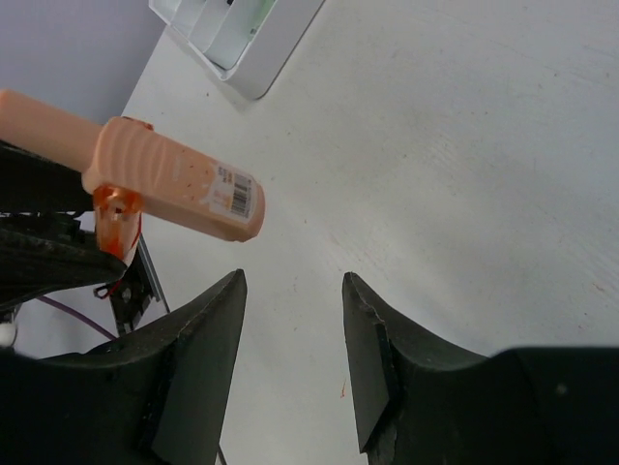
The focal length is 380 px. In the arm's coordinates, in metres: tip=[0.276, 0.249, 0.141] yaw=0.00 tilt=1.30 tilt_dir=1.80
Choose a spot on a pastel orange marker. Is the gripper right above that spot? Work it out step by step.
Pastel orange marker: pixel (186, 188)
Going straight down, the gripper lands at: (427, 314)
Offset right in the picture ≈ 0.016 m, after correcting for the viewing angle (in raw pixels, the point is left of the landing spot)
Offset up in the picture ≈ 0.012 m
Picture right, in the arm's axes = (cos(yaw), sin(yaw)) = (cos(0.00), sin(0.00)) = (1.000, 0.000)
Picture up, in the arm's axes = (-sin(yaw), cos(yaw)) = (0.000, 1.000)
Move = offset right · picture right + offset up · picture up = 0.016 · (1.000, 0.000) + 0.012 · (0.000, 1.000) = (0.016, 0.012) m
Goal = tip + move = (0.276, 0.249) + (0.016, 0.012) = (0.292, 0.261) m
Length of the move = √(0.016² + 0.012²) = 0.02000 m
Lined up (within 0.02 m)? 0.02000 ≥ 0.02, so no
